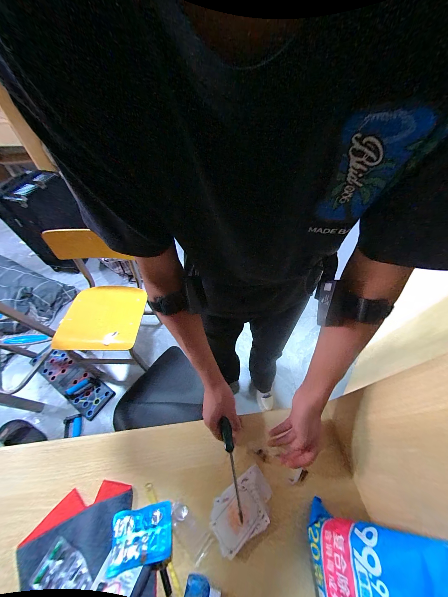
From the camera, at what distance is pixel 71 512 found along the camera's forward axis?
0.361 meters

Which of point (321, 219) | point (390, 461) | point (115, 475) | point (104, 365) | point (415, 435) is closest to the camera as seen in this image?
point (321, 219)

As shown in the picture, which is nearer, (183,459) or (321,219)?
(321,219)

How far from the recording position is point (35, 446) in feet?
1.409

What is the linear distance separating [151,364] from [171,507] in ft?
2.735

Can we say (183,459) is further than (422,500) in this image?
Yes

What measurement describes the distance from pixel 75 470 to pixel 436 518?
58.6 centimetres

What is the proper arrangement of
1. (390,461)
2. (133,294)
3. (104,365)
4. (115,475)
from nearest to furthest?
(390,461), (115,475), (133,294), (104,365)

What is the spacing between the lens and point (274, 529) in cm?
35.9

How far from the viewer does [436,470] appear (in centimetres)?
24.8

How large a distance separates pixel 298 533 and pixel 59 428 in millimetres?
1174

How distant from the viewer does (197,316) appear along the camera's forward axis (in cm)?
41.7

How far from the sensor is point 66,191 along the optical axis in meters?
1.314

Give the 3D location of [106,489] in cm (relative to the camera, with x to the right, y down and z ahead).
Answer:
(-22.4, 36.4, 38.1)

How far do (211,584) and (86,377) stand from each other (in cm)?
113.6

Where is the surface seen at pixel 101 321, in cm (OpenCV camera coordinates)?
(-59.7, 11.1, 97.4)

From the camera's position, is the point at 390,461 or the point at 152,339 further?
the point at 152,339

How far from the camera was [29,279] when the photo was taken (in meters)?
1.425

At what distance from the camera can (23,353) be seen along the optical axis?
117.1 centimetres

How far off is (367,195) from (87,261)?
177.4 centimetres

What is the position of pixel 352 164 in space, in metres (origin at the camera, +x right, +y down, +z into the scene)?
(0.116, -0.121, 0.181)

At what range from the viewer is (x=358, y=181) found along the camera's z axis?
18.9cm

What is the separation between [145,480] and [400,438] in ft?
1.476
